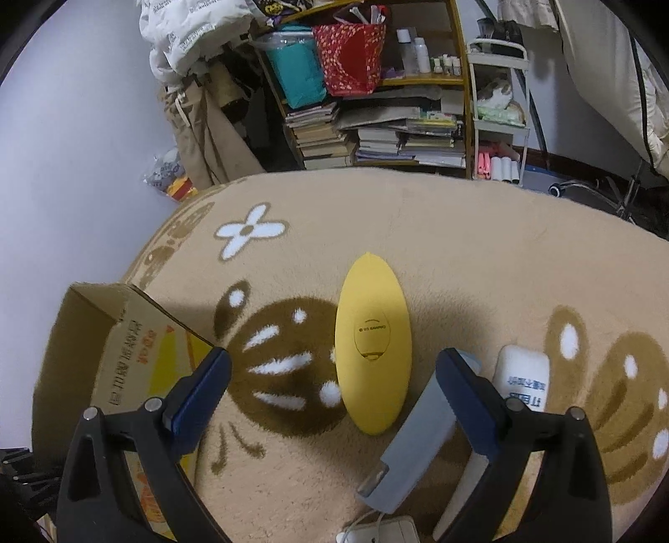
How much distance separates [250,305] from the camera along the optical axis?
0.230 metres

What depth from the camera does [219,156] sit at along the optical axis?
93.2 cm

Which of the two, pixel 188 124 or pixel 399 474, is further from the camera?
pixel 188 124

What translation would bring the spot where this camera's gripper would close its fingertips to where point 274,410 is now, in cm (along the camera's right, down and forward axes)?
(-4.4, 6.2, 4.1)

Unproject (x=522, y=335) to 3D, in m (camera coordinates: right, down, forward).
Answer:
(0.141, 0.043, 0.151)

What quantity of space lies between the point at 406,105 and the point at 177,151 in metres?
0.987

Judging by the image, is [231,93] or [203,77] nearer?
[203,77]

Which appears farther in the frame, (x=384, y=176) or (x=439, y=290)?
(x=384, y=176)

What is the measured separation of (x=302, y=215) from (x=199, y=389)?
0.244 m

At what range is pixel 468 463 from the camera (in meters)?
0.113

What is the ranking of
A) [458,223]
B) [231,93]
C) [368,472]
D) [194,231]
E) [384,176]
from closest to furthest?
[368,472] → [458,223] → [384,176] → [194,231] → [231,93]

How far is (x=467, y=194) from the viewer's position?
25.2 centimetres

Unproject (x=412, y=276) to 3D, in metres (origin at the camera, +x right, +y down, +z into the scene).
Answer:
(0.066, -0.001, 0.207)

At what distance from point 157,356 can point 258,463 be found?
0.105 m

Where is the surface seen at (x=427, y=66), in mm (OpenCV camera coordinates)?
(329, -736, 626)

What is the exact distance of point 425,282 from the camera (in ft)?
0.660

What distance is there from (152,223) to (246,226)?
1046 mm

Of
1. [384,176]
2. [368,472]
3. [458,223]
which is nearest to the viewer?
[368,472]

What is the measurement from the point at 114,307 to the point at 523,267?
31.3 cm

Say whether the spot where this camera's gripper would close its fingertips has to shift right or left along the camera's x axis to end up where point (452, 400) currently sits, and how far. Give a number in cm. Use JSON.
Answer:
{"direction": "right", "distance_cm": 4.5}

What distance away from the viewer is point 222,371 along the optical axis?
0.311 ft

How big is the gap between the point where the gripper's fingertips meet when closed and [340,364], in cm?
5.3

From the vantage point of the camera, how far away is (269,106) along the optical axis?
907 millimetres

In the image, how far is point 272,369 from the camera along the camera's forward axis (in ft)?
0.623

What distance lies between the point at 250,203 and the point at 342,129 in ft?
2.293

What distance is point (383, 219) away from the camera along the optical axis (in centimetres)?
25.8

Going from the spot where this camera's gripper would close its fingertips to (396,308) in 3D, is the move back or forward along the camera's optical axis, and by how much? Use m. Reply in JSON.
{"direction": "forward", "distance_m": 0.060}
